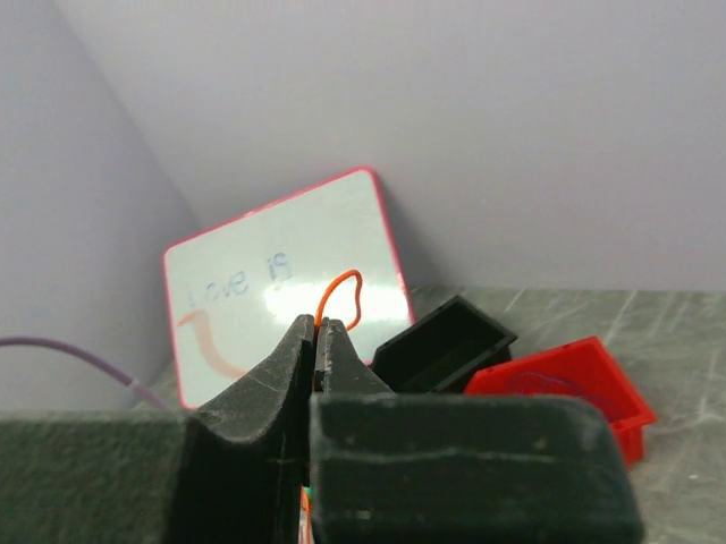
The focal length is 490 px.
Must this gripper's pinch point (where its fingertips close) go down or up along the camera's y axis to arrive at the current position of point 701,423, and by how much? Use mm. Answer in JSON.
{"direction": "down", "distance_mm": 142}

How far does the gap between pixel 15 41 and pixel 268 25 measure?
1.378 ft

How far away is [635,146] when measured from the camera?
0.58m

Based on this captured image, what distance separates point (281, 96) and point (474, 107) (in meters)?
0.29

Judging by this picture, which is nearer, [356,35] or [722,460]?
[722,460]

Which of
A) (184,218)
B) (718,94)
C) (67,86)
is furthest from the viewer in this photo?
(184,218)

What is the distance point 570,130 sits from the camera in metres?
0.60

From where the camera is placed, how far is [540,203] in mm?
683

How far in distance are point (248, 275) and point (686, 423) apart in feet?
2.03

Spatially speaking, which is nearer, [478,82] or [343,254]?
[478,82]

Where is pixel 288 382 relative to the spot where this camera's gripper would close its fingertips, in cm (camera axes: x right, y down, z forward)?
(-0.1, 0.3, -5.7)

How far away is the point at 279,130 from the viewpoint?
79.2 centimetres

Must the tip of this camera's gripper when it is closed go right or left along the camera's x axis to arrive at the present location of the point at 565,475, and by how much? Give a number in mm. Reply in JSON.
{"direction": "right", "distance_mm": 25}

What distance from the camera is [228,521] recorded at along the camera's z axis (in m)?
0.04

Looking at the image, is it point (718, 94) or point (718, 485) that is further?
point (718, 94)

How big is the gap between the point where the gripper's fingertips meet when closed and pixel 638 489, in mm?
497

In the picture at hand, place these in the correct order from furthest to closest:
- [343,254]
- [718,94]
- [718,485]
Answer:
1. [343,254]
2. [718,94]
3. [718,485]

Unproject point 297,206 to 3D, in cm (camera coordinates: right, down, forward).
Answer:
(-10.8, -10.6, 79.9)

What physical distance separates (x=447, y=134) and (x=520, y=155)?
0.10 metres

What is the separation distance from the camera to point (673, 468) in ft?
1.66

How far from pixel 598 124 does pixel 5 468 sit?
0.66 metres

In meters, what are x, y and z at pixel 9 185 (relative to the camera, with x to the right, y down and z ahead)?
(-0.548, -0.134, 0.730)

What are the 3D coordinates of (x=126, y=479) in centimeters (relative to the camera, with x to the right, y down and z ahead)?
(-1.5, 1.3, 3.0)

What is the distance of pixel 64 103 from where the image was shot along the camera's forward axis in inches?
31.67

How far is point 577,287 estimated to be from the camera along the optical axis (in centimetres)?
74.4

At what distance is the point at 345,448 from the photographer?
32mm

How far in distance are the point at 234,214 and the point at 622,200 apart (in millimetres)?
679
